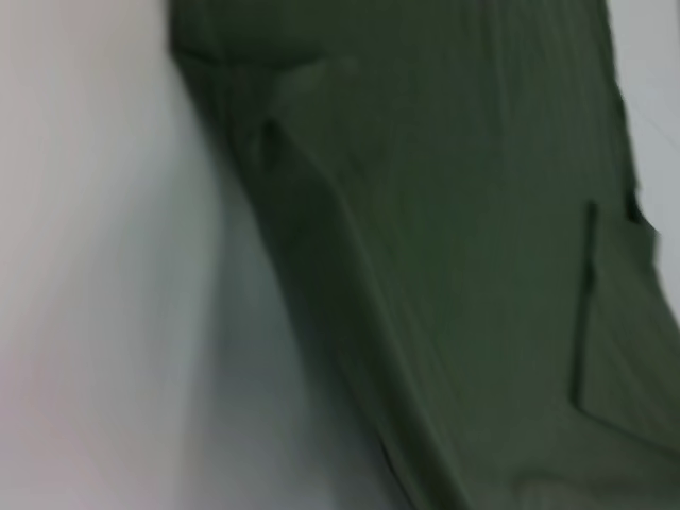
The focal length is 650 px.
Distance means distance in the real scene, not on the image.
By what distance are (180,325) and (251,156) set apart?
0.250 feet

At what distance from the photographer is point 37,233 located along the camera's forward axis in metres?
0.193

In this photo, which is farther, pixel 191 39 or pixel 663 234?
pixel 663 234

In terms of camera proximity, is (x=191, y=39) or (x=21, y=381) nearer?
(x=21, y=381)

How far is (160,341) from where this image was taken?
22.0cm

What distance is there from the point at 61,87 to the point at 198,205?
0.060 m

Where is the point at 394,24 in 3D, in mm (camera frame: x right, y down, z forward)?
(34, -130, 363)

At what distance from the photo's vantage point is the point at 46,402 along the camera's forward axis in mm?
189

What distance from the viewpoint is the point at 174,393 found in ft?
0.723

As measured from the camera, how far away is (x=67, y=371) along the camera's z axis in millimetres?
194

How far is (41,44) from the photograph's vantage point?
202 mm

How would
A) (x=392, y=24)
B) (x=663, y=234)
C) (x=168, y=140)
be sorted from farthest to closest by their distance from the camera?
(x=663, y=234) → (x=392, y=24) → (x=168, y=140)

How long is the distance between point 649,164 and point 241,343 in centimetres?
60.9

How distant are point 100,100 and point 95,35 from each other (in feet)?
0.072

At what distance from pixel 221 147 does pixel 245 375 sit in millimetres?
89

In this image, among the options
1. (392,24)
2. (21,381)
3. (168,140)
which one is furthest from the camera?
(392,24)

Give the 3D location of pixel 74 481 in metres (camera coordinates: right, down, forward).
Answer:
(-0.076, 0.066, 0.192)

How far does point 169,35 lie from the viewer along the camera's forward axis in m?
0.240

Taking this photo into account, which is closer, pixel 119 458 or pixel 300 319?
pixel 119 458

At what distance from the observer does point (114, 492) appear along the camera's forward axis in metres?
0.200

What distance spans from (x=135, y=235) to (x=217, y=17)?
0.321ft

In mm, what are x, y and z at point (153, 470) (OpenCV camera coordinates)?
(-58, 68, 211)

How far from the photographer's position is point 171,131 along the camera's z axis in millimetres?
235
